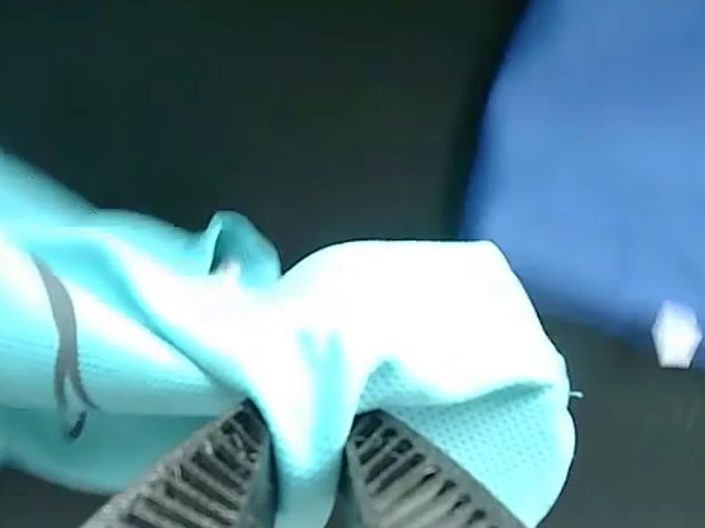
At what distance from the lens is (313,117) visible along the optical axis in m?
0.34

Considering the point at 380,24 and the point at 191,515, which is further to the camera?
the point at 380,24

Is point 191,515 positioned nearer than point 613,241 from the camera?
Yes

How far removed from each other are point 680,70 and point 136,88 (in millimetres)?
262

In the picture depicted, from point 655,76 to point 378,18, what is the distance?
0.452ft

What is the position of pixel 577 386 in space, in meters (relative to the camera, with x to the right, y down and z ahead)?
(0.105, 0.057, 0.316)

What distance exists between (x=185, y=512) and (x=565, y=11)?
1.032 ft

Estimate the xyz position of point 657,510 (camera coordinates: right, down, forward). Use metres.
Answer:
(0.140, 0.113, 0.307)

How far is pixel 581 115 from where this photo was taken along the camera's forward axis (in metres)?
0.33

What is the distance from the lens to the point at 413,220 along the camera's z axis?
32.8 cm

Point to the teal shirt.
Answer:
(375, 330)

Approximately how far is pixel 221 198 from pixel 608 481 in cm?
22.3

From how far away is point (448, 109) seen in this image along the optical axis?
1.115ft

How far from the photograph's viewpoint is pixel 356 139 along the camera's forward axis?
0.33 meters

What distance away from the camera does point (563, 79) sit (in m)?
0.33

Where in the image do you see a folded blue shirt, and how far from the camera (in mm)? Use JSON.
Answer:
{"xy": [661, 164], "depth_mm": 325}

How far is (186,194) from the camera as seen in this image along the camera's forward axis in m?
0.32

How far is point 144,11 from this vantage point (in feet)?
1.11
